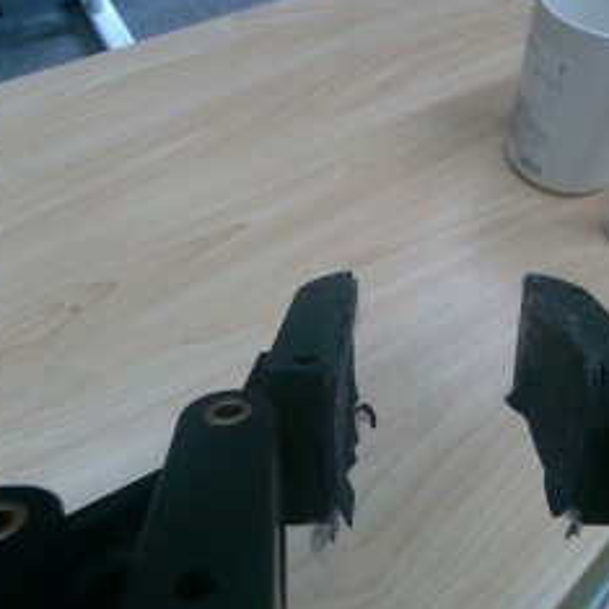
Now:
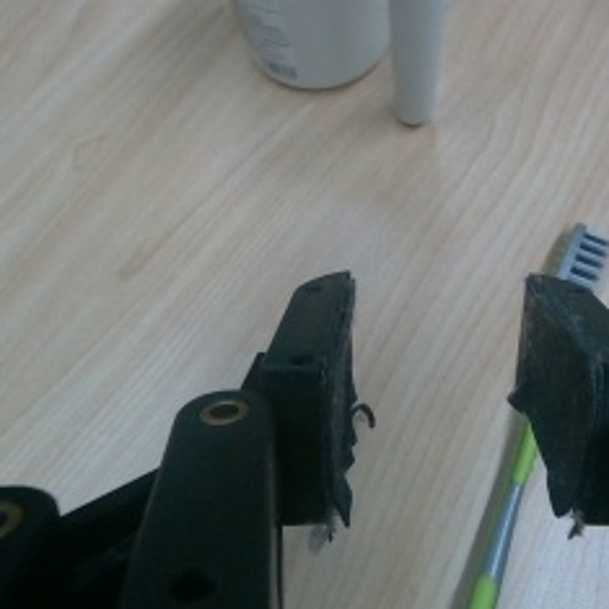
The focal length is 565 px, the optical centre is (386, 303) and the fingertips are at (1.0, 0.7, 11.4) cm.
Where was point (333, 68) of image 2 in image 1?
[572, 177]
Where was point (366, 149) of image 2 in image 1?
[574, 245]
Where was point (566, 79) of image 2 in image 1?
out of view
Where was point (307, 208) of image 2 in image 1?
[513, 270]
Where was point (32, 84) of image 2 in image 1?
[336, 112]
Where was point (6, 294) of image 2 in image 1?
[265, 241]
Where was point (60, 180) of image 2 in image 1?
[332, 181]
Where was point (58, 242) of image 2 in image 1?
[316, 221]
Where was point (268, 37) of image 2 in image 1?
[534, 137]
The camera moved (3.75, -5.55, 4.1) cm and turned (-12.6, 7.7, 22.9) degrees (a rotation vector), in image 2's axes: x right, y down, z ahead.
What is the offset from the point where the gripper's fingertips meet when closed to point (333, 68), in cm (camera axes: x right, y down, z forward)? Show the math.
Same point in image 1: (572, 177)
Lens distortion: small
Corrected for the turn = (572, 177) rotated by (12.6, -7.7, -22.9) degrees = (413, -7)
Parallax in x = 413 - 333 = 80 px
Pixels from centre = 413 - 386 = 27 px
Depth = (focal length * move right - pixels from centre * move ahead) / parallax = (565 * 3.75 - 27 * 4.1) / 80 = (2118.75 - 110.7) / 80 = 2008.05 / 80 = 25.1 cm
Right of the camera = (x - centre x) * depth / focal length = (333 - 386) * 25.1 / 565 = -2.4 cm
Down from the camera = (y - centre y) * depth / focal length = (68 - 303) * 25.1 / 565 = -10.4 cm
From the fingertips = (right, down, depth) - fingertips = (-2.4, -10.4, 25.1) - (1.0, 0.7, 11.4) = (-3.4, -11.1, 13.7) cm
Would the fingertips close on that exact spot? no
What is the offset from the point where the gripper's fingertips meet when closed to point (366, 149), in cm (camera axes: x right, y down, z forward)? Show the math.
Same point in image 1: (574, 245)
Lens distortion: small
Corrected for the turn = (574, 245) rotated by (12.6, -7.7, -22.9) degrees = (440, 64)
Parallax in y = 64 - 149 = -85 px
Pixels from centre = 64 - 303 = -239 px
Depth = (focal length * move down - pixels from centre * move ahead) / parallax = (565 * (-5.55) - (-239) * 4.1) / (-85) = (-3135.75 - (-979.9)) / (-85) = -2155.85 / (-85) = 25.4 cm
Right of the camera = (x - centre x) * depth / focal length = (366 - 386) * 25.4 / 565 = -0.9 cm
Down from the camera = (y - centre y) * depth / focal length = (149 - 303) * 25.4 / 565 = -6.9 cm
From the fingertips = (right, down, depth) - fingertips = (-0.9, -6.9, 25.4) - (1.0, 0.7, 11.4) = (-1.9, -7.6, 14.0) cm
Would the fingertips close on that exact spot? no
